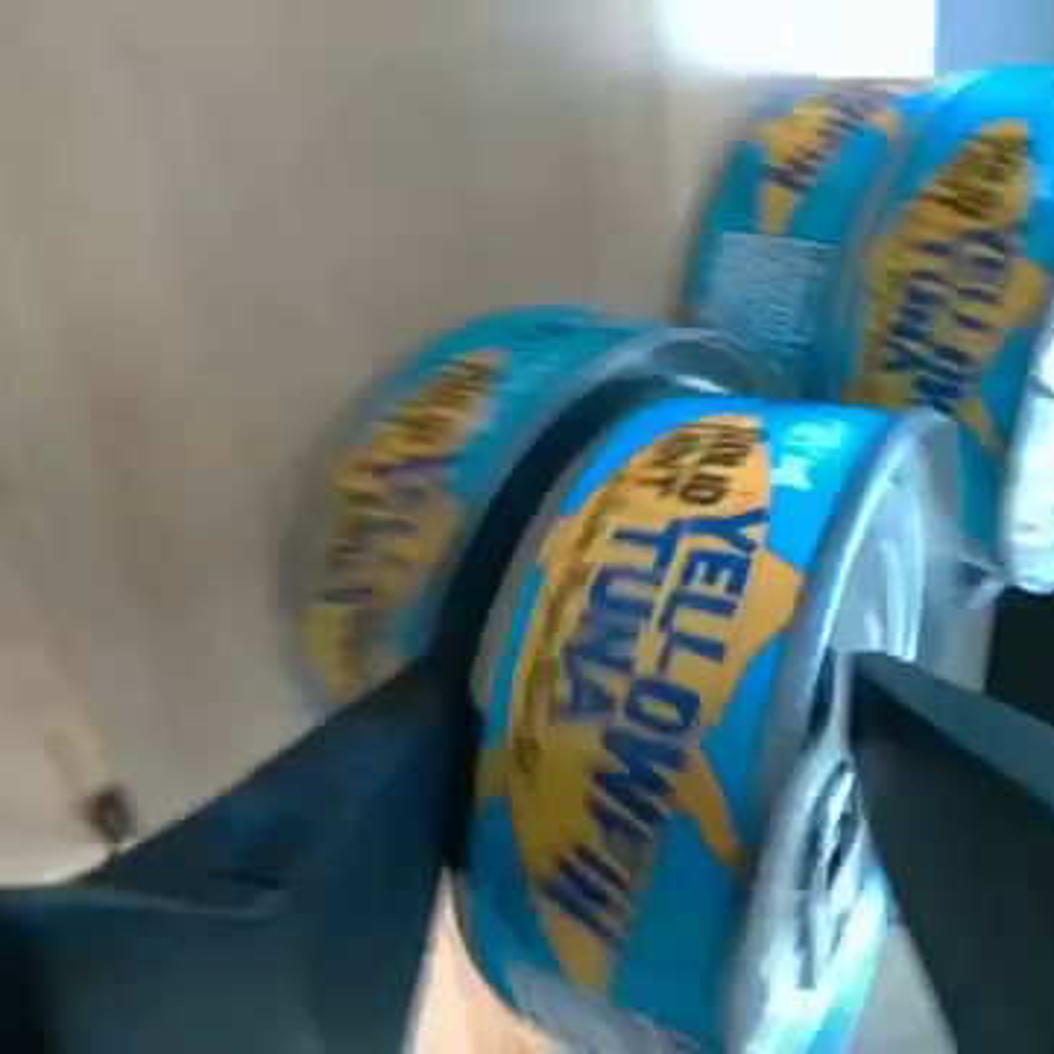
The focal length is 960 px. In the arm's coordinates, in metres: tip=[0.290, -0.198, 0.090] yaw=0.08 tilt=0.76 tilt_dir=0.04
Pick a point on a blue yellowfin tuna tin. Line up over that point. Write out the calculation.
Blue yellowfin tuna tin: at (692, 704)
Where the gripper would land: (671, 693)
Error right in the image ≈ -0.015 m, ignoring height (the point only appears right of the landing spot because of the viewpoint)
Error up in the image ≈ 0.012 m
Image right, in the arm's axes = (cos(yaw), sin(yaw)) = (cos(0.08), sin(0.08)) = (0.997, 0.080)
Image up, in the arm's axes = (-sin(yaw), cos(yaw)) = (-0.080, 0.997)
Move = error right · image right + error up · image up = -0.015 · (0.997, 0.080) + 0.012 · (-0.080, 0.997) = (-0.016, 0.011) m
Target = tip + move = (0.290, -0.198) + (-0.016, 0.011) = (0.274, -0.187) m
Distance to move = √((-0.016)² + 0.011²) = 0.019 m
Lined up before moving (within 0.02 m)? 0.019 < 0.02, so yes
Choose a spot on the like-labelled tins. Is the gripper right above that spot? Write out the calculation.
Like-labelled tins: at (999, 264)
Where the gripper would land: (671, 693)
Error right in the image ≈ 0.071 m
Error up in the image ≈ 0.041 m
Image right, in the arm's axes = (cos(yaw), sin(yaw)) = (cos(0.08), sin(0.08)) = (0.997, 0.080)
Image up, in the arm's axes = (-sin(yaw), cos(yaw)) = (-0.080, 0.997)
Move = error right · image right + error up · image up = 0.071 · (0.997, 0.080) + 0.041 · (-0.080, 0.997) = (0.068, 0.047) m
Target = tip + move = (0.290, -0.198) + (0.068, 0.047) = (0.358, -0.151) m
Distance to move = √(0.068² + 0.047²) = 0.083 m
Lined up (within 0.02 m)? 0.083 ≥ 0.02, so no
